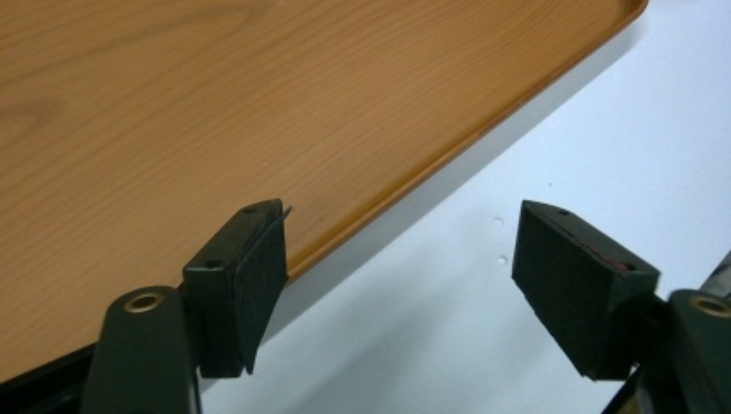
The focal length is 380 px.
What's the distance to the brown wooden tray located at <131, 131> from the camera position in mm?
~151 mm
